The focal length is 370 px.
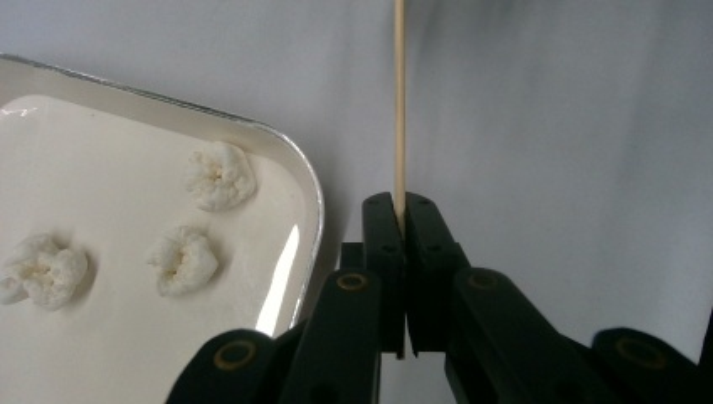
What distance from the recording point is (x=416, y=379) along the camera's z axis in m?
0.12

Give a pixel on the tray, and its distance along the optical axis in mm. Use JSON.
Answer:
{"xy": [311, 184], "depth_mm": 115}

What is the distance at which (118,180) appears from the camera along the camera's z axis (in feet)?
0.44

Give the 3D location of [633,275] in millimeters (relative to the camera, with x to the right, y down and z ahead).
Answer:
(91, 24, 119)

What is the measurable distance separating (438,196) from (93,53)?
0.14 metres

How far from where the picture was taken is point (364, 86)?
13.1cm

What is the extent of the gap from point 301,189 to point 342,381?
85 millimetres

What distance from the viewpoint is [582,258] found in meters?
0.12

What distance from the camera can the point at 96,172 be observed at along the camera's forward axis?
135 millimetres

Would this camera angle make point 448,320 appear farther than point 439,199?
No

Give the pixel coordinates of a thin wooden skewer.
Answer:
(399, 101)

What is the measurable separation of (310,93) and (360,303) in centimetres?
9.2

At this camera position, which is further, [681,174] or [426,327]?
[681,174]

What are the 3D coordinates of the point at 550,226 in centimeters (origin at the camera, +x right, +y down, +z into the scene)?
(6.5, 0.8, 12.2)

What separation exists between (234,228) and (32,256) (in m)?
0.07

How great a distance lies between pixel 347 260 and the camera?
84 millimetres

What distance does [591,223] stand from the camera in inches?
4.77

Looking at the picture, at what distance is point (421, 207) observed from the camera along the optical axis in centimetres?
9.2
